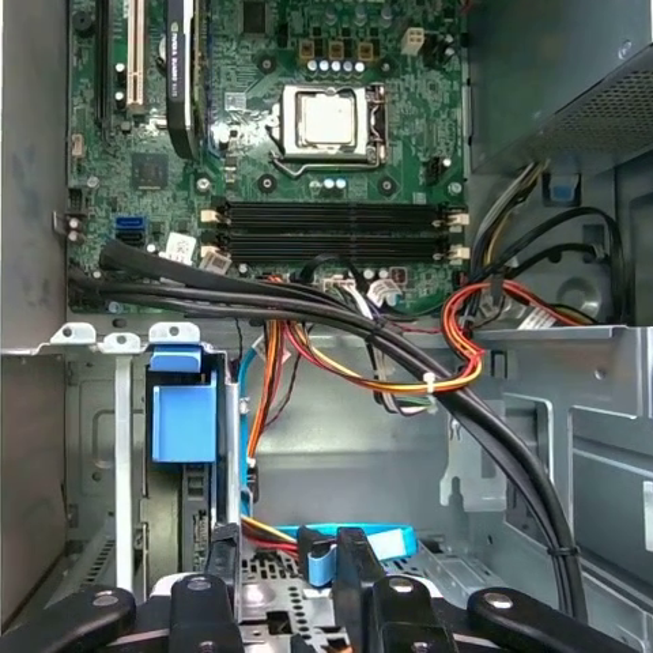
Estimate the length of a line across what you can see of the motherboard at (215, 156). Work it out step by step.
Physical size ≈ 24.3 cm
Edges: (71, 156), (463, 156)
Apparent size = 463 − 71 = 392 px
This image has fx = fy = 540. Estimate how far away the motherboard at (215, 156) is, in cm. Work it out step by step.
Distance from the camera = focal length × physical size ÷ apparent size = 540 × 24.3 ÷ 392 = 33.5 cm
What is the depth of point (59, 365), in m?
0.32
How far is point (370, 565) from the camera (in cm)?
12.5
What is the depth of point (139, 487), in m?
0.19
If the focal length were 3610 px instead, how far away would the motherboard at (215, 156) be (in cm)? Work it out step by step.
Distance from the camera = focal length × physical size ÷ apparent size = 3610 × 24.3 ÷ 392 = 223.8 cm
